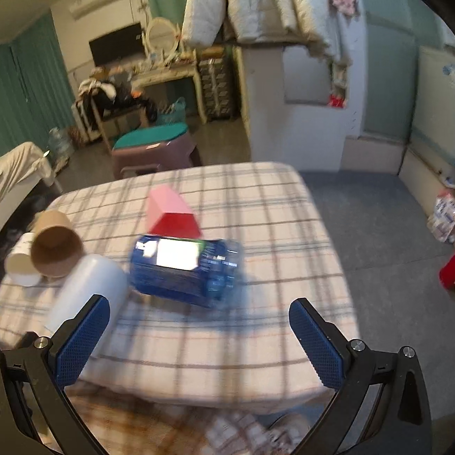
- Pulling the brown cup to centre it in the picture: is the trailing edge its right or left side?
- left
- If the blue bottle seen at <197, 272> were picked up and set down right beside the brown cup, would it have moved mostly toward the camera or away from the camera?
- away from the camera
- Considering only the blue bottle seen at <197, 272> and the brown cup, is the blue bottle seen at <197, 272> in the foreground or the background?
- the foreground
- Which way would a fan aimed from the brown cup at the blue bottle seen at <197, 272> push the air, left or right as seen by the camera?
- right
